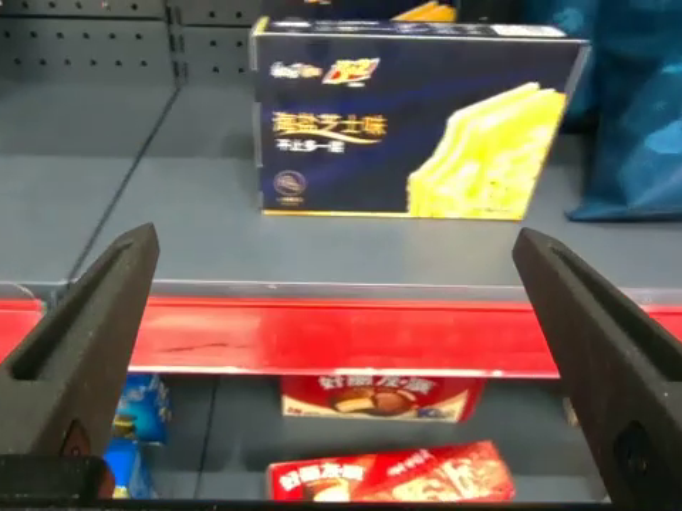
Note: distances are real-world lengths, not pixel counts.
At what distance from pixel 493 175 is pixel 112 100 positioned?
0.334 metres

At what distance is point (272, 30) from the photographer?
0.731 feet

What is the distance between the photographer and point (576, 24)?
0.346 metres

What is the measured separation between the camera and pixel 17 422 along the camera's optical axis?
6.4cm

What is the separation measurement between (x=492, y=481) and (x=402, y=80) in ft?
1.399

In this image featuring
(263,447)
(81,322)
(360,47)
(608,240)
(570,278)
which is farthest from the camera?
(263,447)

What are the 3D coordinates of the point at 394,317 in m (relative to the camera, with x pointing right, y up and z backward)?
(0.027, -0.032, -0.241)

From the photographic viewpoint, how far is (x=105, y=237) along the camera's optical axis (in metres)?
0.258

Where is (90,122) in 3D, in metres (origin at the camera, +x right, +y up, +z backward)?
(-0.207, 0.110, -0.367)

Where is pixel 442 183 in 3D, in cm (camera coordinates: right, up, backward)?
(5.9, 4.2, -27.5)

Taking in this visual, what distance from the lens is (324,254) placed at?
0.850ft

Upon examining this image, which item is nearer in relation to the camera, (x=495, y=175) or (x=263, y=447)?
(x=495, y=175)

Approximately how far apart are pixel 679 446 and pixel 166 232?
0.819 feet

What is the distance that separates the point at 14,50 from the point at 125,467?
41.0 centimetres

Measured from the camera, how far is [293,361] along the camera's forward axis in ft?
0.807

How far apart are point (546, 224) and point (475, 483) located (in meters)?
0.316

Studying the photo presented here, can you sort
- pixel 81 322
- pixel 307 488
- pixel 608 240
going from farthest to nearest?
1. pixel 307 488
2. pixel 608 240
3. pixel 81 322

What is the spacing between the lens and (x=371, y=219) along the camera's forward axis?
0.287 metres

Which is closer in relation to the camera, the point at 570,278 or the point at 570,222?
the point at 570,278

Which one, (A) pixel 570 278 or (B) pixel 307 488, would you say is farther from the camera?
(B) pixel 307 488

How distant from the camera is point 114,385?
0.300ft

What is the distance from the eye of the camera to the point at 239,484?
1.856 feet
